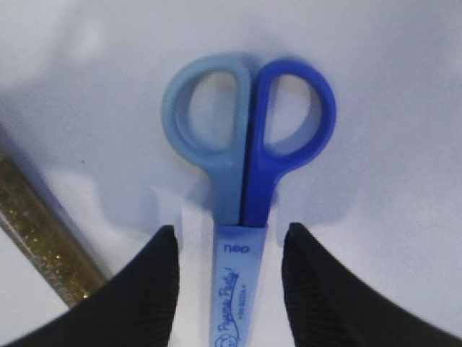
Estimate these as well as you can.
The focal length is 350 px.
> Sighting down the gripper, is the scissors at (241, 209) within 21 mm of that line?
Yes
